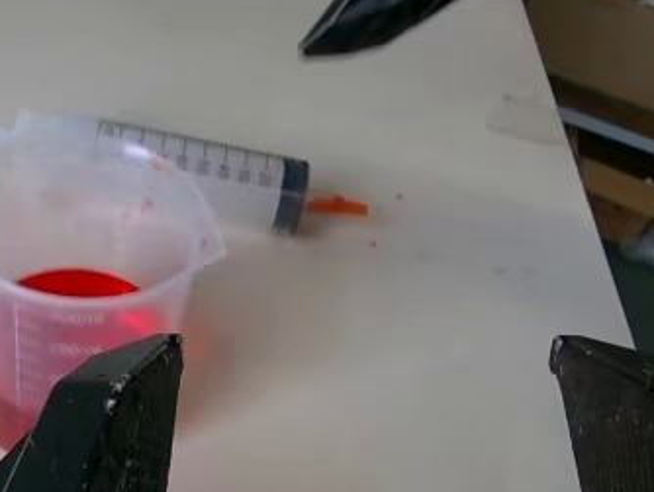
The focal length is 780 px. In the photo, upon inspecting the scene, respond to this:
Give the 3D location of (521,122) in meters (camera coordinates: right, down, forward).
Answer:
(0.131, -0.084, 0.540)

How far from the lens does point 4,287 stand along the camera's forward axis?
8.22 inches

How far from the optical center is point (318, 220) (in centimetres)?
39.2

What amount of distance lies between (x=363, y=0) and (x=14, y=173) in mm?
126

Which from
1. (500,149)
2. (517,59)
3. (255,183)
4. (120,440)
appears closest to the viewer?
(120,440)

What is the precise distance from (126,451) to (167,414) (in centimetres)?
1.9

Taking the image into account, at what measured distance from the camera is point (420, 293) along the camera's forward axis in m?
0.373

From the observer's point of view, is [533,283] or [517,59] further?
[517,59]

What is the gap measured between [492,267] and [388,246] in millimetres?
57

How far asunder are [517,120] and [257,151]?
0.230 meters

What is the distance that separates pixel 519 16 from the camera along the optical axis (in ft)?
2.247

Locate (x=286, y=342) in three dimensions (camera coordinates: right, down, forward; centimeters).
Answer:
(-1.8, 4.1, 32.3)

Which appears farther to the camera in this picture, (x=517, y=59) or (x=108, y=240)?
(x=517, y=59)

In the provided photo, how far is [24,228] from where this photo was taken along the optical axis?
0.258m

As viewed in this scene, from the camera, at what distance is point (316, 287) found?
0.354 m

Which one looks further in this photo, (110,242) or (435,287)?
(435,287)

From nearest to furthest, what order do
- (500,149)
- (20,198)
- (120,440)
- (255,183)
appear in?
1. (120,440)
2. (20,198)
3. (255,183)
4. (500,149)

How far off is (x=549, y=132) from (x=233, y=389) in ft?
1.095

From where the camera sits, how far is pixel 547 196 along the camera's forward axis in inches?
18.67

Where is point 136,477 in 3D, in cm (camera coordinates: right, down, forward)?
(-2.0, 2.4, 7.7)

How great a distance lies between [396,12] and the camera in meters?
0.256

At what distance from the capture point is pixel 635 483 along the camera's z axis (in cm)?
8.0

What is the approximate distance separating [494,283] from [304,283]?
4.07 inches
